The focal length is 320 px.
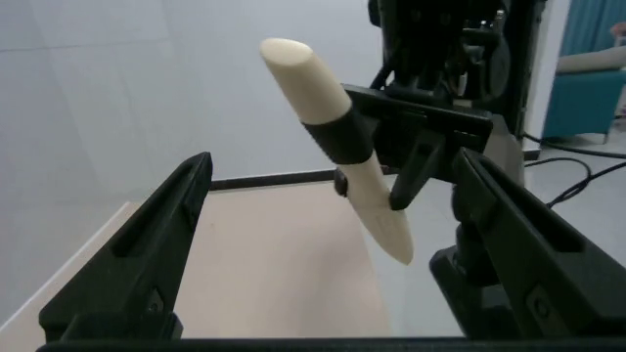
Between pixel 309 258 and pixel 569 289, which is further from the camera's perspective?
pixel 309 258

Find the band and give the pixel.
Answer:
(336, 127)

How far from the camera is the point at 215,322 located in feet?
1.66

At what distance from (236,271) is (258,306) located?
0.12 m

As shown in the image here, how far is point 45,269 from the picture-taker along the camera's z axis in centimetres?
61.8

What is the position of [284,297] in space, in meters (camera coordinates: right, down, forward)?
(-0.050, 0.197, 0.542)

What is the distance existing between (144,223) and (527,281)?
110 mm

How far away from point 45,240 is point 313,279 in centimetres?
53.5

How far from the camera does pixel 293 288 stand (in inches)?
22.06

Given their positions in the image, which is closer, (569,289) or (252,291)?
(569,289)

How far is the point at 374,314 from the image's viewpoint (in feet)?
1.60

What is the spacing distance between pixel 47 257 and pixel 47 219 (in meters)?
0.07

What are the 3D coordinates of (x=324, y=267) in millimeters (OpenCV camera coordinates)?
(20, 162, 605)

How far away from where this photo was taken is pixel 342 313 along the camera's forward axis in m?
0.50

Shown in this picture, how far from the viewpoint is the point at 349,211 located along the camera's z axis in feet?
2.56

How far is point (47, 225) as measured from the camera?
2.088 ft

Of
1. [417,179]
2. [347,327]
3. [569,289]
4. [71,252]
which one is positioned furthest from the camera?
[71,252]

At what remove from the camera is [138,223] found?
9.1 centimetres
